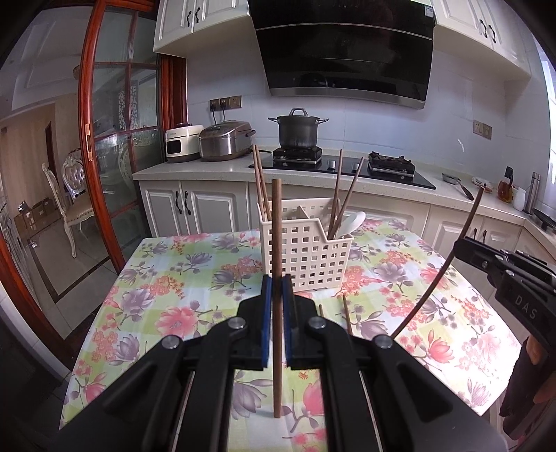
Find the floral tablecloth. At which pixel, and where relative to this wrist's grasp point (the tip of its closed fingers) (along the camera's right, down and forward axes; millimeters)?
(181, 278), offset (-198, 68, 275)

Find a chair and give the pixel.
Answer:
[73, 202]

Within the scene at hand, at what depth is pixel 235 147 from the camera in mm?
1106

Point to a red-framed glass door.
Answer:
(104, 139)

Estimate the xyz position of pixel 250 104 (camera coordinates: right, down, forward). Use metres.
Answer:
(-0.175, -0.828, 1.246)

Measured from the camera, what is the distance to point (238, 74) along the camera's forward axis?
116.5cm

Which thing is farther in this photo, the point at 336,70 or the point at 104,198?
the point at 104,198

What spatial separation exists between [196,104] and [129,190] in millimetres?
811

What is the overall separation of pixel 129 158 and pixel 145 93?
19.81 inches

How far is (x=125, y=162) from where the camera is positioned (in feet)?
3.72

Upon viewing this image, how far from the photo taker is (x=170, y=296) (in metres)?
0.36

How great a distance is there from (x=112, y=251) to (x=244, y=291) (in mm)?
1221

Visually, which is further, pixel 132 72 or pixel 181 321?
pixel 132 72

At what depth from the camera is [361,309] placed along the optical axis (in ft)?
1.09

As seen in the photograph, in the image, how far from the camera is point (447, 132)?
907mm

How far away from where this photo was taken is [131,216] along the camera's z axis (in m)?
1.27

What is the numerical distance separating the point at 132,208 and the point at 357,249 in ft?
4.79

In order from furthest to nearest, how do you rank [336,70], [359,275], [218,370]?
[336,70] > [359,275] > [218,370]

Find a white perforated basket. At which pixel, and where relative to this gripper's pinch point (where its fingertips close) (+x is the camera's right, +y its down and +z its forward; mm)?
(306, 257), offset (47, 11, 207)

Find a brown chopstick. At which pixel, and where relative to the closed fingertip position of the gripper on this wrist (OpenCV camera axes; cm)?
(276, 226), offset (0.0, -3.6, -0.2)

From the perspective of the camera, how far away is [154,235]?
49.53 inches

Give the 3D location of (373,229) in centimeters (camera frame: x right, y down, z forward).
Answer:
(28.3, 0.3, 58.7)

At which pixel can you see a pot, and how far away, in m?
(299, 127), 0.903 m
